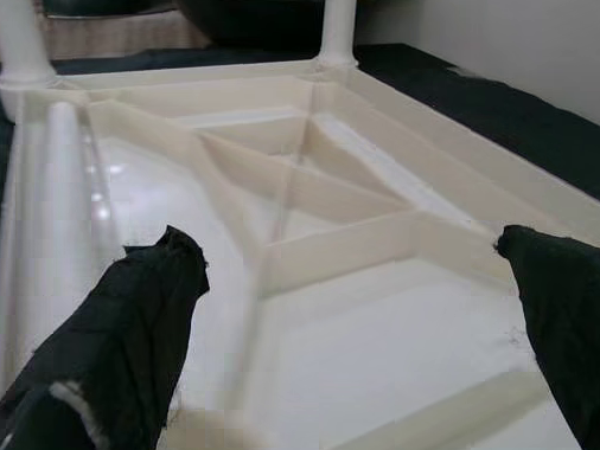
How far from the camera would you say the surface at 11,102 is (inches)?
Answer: approximately 17.3 inches
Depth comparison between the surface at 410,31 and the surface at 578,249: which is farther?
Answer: the surface at 410,31
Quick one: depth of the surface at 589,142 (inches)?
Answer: approximately 19.0 inches
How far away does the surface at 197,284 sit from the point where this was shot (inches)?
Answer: approximately 4.0 inches
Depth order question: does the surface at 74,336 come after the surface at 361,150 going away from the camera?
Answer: no
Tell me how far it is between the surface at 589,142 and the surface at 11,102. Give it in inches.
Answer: approximately 22.1 inches
